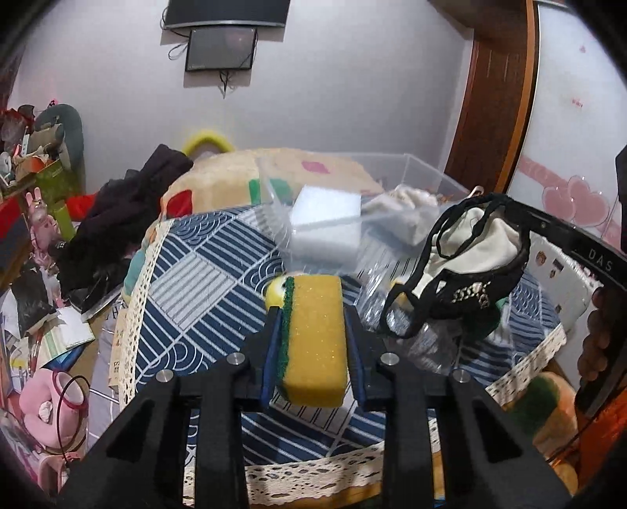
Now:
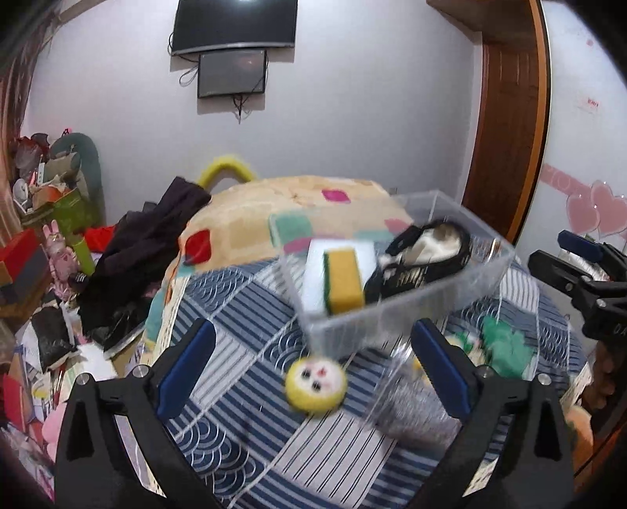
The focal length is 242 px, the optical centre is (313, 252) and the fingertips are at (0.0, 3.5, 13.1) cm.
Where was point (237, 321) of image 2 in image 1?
[219, 252]
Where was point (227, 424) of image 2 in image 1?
[205, 345]
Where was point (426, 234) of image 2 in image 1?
[402, 189]
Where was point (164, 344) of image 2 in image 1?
[146, 276]
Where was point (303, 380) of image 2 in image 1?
[283, 289]
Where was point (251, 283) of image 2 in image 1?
[234, 221]
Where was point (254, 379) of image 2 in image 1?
[234, 301]
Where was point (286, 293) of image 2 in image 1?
[267, 229]
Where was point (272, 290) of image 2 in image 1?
[253, 227]
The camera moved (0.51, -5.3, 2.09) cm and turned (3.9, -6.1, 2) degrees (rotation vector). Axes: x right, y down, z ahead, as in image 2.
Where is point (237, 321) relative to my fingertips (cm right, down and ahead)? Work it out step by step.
Match in image 1: (219, 252)
Lens distortion: too large to triangulate
Estimated depth ≈ 23.9 cm
Right of the camera ≈ -8.1 cm
Down from the camera ≈ 7.2 cm
Offset = (right, down, depth) - fingertips = (-8.1, 7.2, 23.9) - (0.0, 3.5, 13.1) = (-8.1, 3.7, 10.8) cm
Between the fingers? no
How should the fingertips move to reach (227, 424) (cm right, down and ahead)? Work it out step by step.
Match in image 1: (205, 345)
Lens distortion: too large to triangulate
Estimated depth ≈ 15.3 cm
Right of the camera ≈ -7.2 cm
Down from the camera ≈ 14.3 cm
Offset = (right, down, depth) - fingertips = (-7.2, 14.3, 15.3) - (0.0, 3.5, 13.1) = (-7.2, 10.8, 2.2) cm
Between the fingers? no
